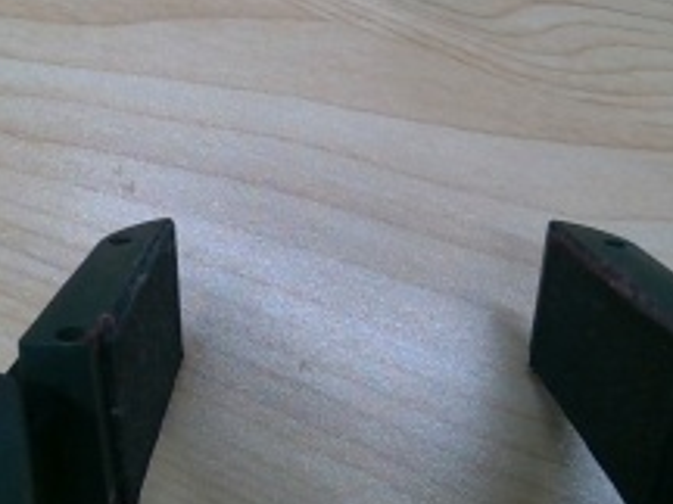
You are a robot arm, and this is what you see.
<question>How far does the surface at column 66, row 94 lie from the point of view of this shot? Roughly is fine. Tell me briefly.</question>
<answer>Maybe 0.14 m.</answer>
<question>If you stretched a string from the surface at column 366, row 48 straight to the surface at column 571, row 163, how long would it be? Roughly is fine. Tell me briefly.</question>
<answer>I get 0.05 m.</answer>
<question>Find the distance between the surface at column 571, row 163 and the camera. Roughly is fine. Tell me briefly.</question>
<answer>Looks like 0.14 m.</answer>
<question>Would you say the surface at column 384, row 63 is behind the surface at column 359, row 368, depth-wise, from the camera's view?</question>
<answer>yes</answer>
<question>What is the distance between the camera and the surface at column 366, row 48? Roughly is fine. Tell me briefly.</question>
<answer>Looks like 0.15 m.</answer>
